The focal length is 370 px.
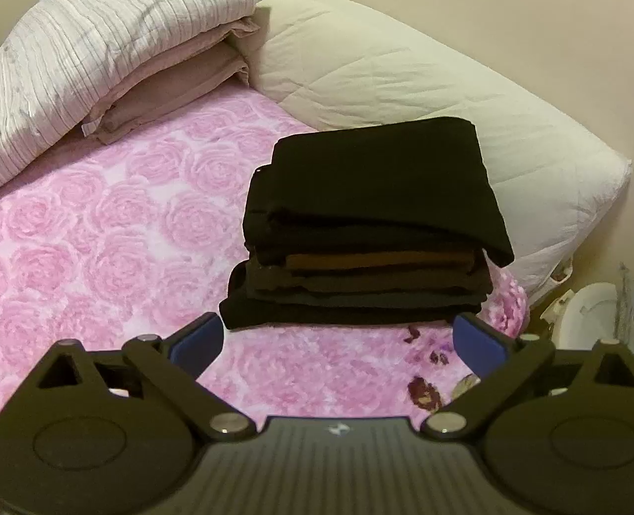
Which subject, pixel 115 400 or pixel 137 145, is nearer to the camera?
pixel 115 400

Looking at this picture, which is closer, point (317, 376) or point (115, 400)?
point (115, 400)

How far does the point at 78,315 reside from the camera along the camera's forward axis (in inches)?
18.80

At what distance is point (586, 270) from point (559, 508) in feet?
3.172

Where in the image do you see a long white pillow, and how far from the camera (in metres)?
(420, 74), 0.651 metres

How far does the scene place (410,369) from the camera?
514mm

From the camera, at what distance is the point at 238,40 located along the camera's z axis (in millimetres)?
843

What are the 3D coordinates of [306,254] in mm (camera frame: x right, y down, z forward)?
(-13, -4, 455)

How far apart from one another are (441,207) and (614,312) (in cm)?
55.0

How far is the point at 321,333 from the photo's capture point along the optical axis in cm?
53.3

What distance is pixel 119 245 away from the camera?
0.566 m

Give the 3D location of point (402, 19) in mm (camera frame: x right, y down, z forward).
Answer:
(203, -582, 758)

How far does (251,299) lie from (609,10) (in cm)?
86.3

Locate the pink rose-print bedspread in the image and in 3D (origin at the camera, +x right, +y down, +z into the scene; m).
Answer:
(98,258), at (-0.365, 0.007, 0.542)

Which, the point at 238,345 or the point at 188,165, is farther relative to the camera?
the point at 188,165

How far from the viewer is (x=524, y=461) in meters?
0.049

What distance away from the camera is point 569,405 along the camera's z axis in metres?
0.059

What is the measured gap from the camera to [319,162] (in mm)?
522

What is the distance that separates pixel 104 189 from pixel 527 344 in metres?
0.730
